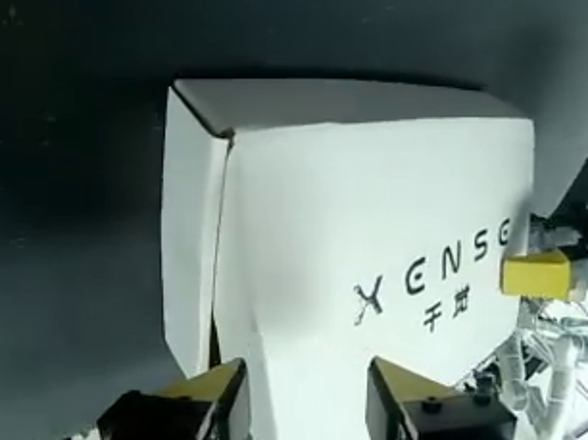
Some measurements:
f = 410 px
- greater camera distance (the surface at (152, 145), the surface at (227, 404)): surface at (152, 145)
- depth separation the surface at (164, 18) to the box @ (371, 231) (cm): 2.7
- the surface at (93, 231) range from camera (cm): 14.0
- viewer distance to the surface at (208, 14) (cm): 11.4
